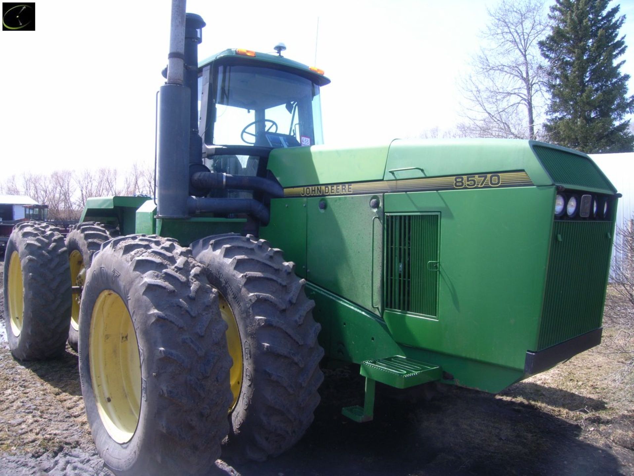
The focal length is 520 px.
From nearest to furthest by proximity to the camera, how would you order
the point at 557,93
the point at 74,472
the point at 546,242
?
the point at 546,242 < the point at 74,472 < the point at 557,93

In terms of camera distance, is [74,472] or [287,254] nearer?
[74,472]

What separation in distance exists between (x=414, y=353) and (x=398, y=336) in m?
0.15

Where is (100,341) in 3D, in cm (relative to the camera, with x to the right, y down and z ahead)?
(-152, 73, 366)

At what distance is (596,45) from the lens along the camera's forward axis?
26297 mm

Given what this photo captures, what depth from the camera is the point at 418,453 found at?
3707 millimetres

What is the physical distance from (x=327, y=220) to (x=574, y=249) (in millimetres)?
1690

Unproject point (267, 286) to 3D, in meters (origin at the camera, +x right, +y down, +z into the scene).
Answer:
(-0.31, 0.30, 3.28)

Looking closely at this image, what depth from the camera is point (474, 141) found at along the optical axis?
10.4 ft

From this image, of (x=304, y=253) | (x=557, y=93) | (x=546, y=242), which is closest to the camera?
(x=546, y=242)

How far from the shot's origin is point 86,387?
3.66 m

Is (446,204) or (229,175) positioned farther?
(229,175)

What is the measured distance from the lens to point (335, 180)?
3865 mm

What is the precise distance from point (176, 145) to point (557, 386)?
4.26m

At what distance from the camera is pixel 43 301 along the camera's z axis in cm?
522

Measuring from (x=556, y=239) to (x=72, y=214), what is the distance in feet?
96.4

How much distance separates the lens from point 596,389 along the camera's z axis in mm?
5051

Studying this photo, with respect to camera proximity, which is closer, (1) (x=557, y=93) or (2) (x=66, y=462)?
(2) (x=66, y=462)

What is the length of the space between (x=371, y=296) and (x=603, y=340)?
156 inches

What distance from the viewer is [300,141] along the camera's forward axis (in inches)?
188

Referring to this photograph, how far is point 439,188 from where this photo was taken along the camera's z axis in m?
3.29

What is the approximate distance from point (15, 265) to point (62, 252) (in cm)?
115

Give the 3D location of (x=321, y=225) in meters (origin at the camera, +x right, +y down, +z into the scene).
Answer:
(0.04, -0.10, 3.99)
